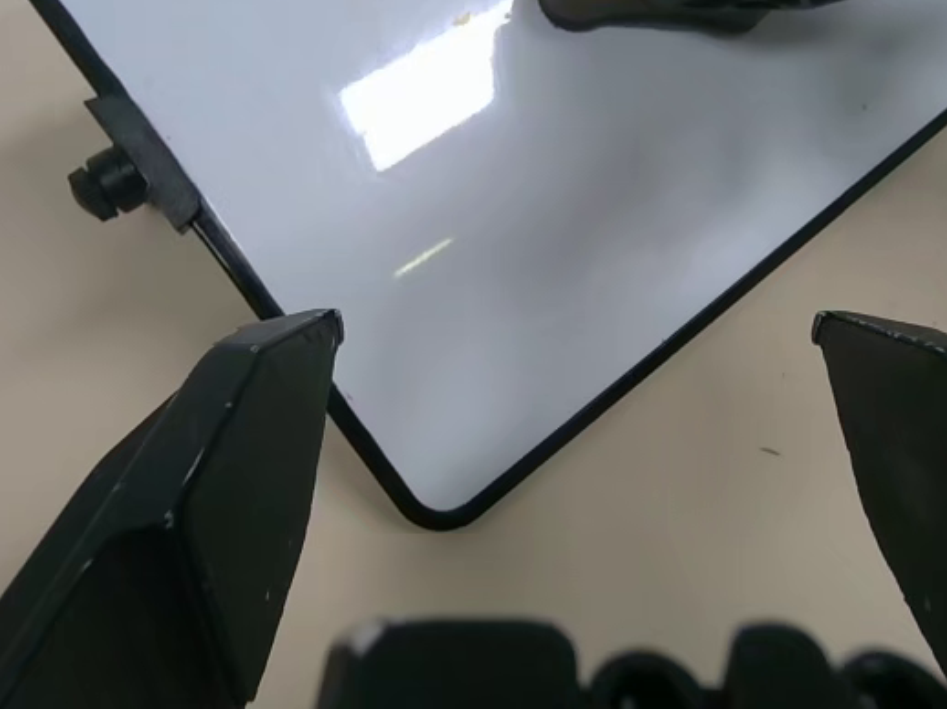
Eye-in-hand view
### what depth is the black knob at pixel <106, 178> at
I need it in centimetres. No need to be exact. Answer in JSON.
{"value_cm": 14}

